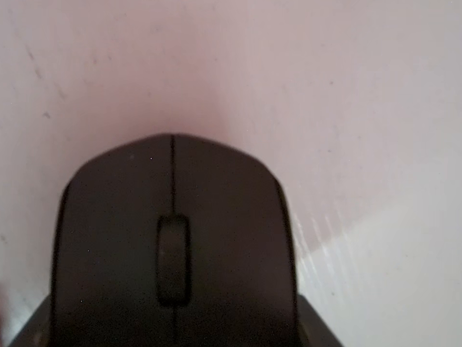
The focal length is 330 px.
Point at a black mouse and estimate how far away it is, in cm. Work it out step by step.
Location: (223, 295)
Endpoints: (52, 277), (295, 277)
Apparent span = 295 - 52 = 243 px
Real span ≈ 5.5 cm
Distance from the camera = focal length * real span / apparent span = 330 * 5.5 / 243 = 7.5 cm
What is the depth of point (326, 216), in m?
0.115
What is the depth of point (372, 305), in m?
0.125
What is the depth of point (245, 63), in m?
0.103
